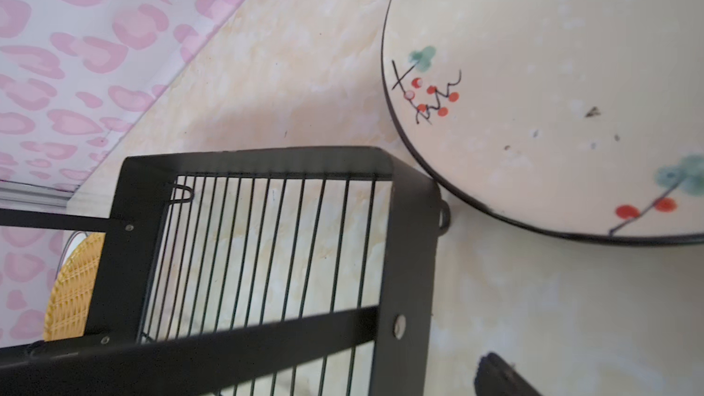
To reach the dish rack at 262,305, does the sprig-painted cream plate at 583,37 need to go left or right, judging by the image?
Left.
If the sprig-painted cream plate at 583,37 is the reference, is the dish rack at 262,305 closer to the camera or farther away?
Farther.
As seen in the frame, should the dish rack at 262,305 be carried up or down to reach the sprig-painted cream plate at 583,37?
Up.
